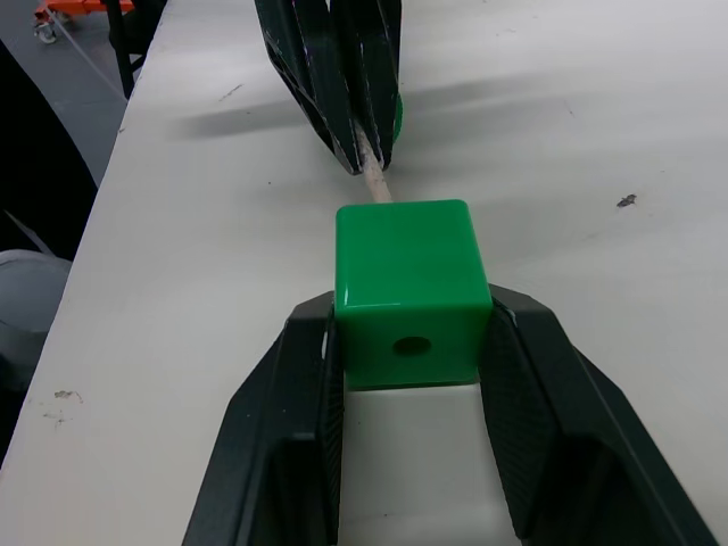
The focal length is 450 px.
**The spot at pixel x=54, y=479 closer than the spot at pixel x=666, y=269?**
Yep.

